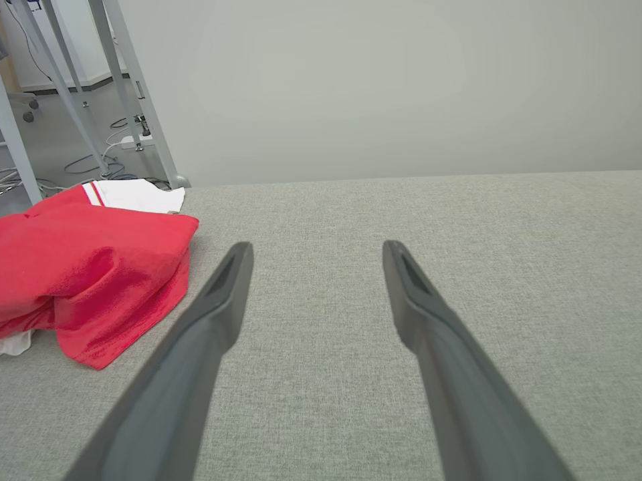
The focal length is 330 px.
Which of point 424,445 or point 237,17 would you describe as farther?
point 237,17

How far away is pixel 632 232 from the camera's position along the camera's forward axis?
0.331 m

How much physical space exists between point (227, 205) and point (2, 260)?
9.19 inches

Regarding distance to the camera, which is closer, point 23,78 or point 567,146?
point 567,146

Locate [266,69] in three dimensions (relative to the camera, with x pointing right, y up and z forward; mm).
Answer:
(-99, 313, 578)

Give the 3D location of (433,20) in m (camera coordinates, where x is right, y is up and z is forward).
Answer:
(0.181, 0.354, 0.511)

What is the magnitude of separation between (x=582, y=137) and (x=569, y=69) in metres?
0.141

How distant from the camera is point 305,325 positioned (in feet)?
0.866

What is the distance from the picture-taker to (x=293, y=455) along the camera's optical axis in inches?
7.83

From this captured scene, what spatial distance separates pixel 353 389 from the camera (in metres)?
0.225

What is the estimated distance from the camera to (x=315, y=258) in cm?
32.1

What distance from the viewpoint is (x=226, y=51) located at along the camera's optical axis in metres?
0.561

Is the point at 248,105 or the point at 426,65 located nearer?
the point at 426,65

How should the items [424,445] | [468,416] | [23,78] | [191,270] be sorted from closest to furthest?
1. [468,416]
2. [424,445]
3. [191,270]
4. [23,78]

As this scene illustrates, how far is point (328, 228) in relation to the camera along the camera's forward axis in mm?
358

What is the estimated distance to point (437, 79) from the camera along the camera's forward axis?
569 millimetres

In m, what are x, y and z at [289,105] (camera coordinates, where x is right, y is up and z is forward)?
(-0.061, 0.262, 0.619)

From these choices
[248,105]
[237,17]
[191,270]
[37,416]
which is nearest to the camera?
[37,416]

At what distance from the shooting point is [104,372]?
242 millimetres

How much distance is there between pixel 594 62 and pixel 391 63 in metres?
0.334

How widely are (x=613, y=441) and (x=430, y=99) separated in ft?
1.805

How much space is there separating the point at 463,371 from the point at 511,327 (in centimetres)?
22.3

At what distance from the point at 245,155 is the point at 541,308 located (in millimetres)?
601
